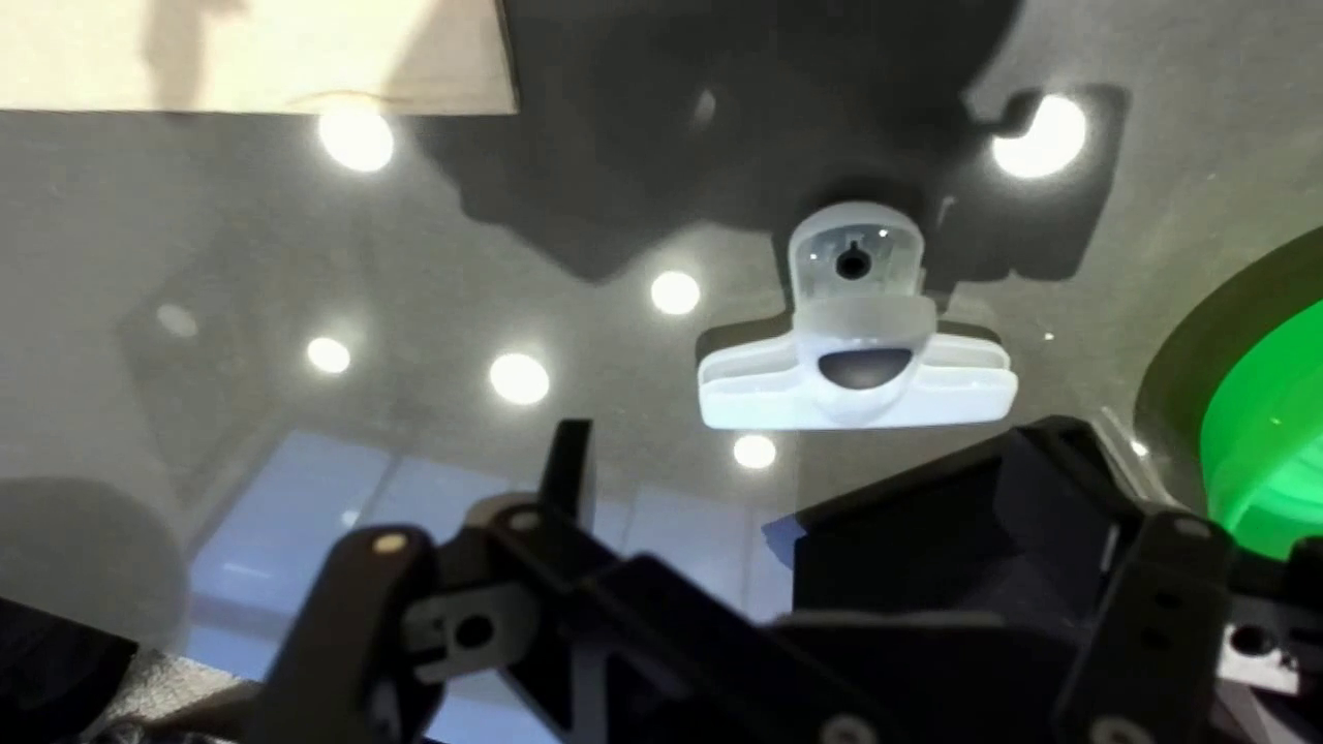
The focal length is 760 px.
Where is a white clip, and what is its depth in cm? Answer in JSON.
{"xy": [859, 327], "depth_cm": 17.3}
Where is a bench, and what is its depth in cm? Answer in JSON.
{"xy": [621, 392], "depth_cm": 25.2}
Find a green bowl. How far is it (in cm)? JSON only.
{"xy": [1240, 435], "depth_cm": 18.5}
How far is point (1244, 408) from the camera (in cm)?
18.7
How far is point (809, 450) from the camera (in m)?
0.255
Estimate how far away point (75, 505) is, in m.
0.365
